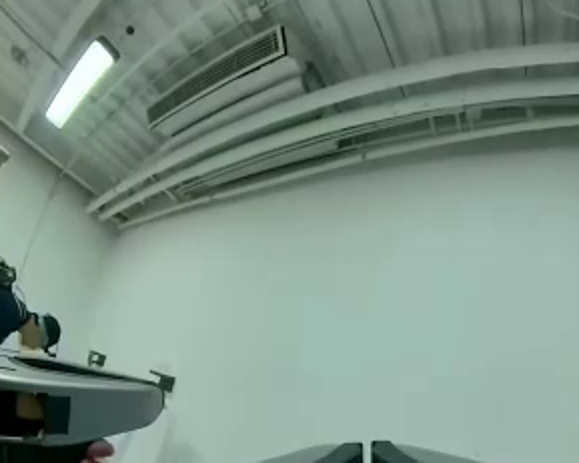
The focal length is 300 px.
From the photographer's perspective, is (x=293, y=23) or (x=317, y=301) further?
(x=293, y=23)

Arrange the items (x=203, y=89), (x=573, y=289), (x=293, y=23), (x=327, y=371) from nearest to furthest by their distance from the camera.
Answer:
1. (x=573, y=289)
2. (x=327, y=371)
3. (x=293, y=23)
4. (x=203, y=89)

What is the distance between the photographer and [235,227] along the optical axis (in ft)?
7.289

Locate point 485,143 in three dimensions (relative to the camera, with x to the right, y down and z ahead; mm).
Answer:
(1036, -534, 1445)

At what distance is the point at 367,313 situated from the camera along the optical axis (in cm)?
122.8

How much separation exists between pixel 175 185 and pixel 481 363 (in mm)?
2589

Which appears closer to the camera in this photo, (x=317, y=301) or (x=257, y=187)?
(x=317, y=301)

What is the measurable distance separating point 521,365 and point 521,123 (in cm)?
118.5

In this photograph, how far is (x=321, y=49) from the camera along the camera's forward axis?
1.699 metres

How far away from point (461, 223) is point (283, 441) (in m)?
1.252

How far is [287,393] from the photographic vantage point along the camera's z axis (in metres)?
1.210

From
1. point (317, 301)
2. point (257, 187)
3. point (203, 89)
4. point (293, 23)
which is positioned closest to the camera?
point (317, 301)

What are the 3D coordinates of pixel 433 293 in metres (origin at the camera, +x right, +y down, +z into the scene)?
(0.580, 0.241, 1.110)

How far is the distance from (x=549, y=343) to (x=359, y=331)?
75.5cm

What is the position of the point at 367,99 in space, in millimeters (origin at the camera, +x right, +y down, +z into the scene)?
(419, -777, 1699)

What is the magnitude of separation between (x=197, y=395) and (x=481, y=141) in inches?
82.77

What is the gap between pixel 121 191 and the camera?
9.423 feet

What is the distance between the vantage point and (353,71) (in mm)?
1742

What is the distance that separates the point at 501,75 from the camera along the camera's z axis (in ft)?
4.327

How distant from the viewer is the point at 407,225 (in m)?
1.398

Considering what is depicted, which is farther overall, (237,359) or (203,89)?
(203,89)

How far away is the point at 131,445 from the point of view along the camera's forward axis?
4.261 ft

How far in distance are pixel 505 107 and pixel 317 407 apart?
1736mm
